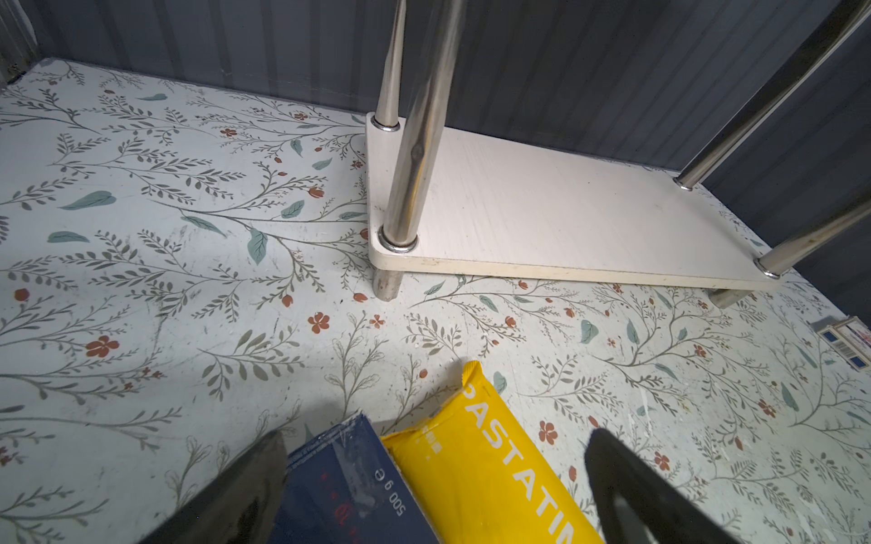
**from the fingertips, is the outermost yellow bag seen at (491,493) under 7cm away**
No.

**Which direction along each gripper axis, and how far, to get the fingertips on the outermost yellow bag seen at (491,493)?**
Right by 3.4cm, down by 10.4cm, forward by 4.5cm.

